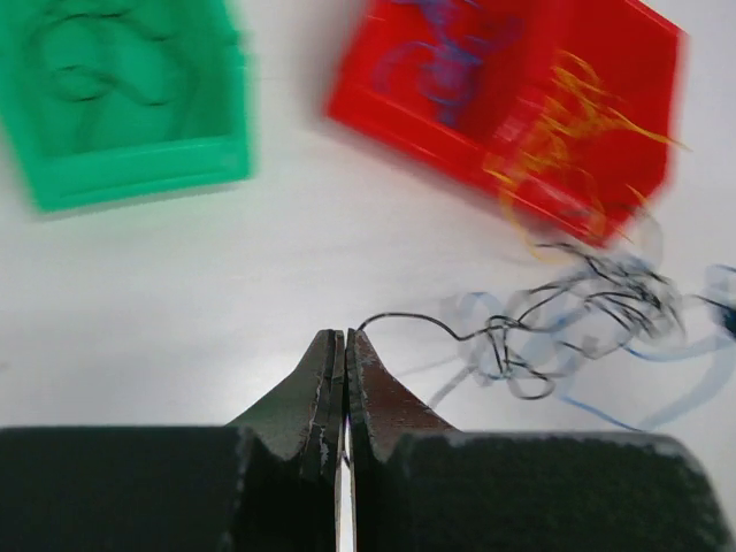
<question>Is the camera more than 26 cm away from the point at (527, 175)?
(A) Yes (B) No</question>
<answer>A</answer>
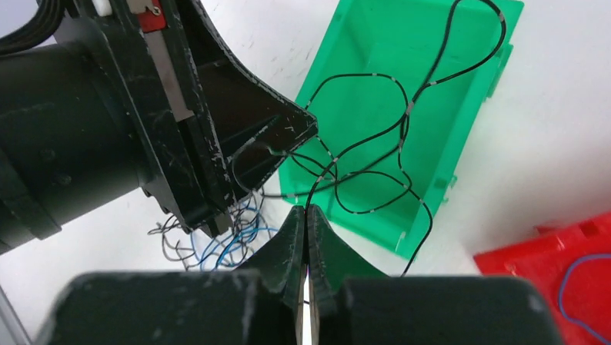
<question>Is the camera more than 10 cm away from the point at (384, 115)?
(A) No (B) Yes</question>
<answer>B</answer>
